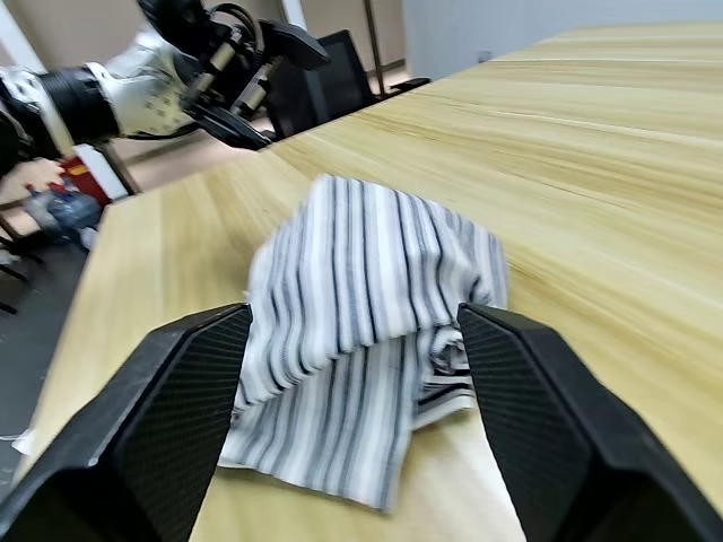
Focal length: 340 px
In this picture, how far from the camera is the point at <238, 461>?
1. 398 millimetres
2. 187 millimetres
2
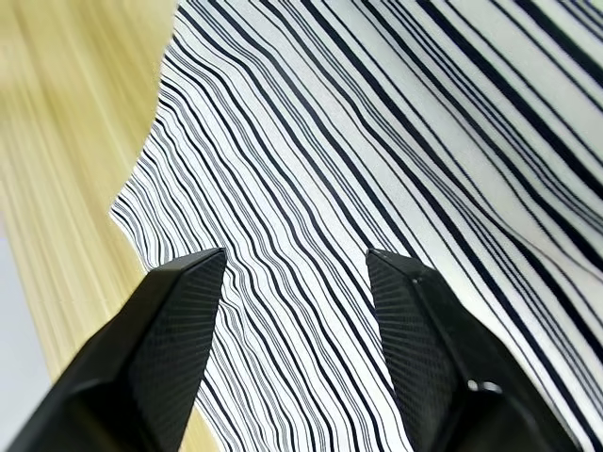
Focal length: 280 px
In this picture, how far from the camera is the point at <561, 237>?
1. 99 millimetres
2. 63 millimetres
1
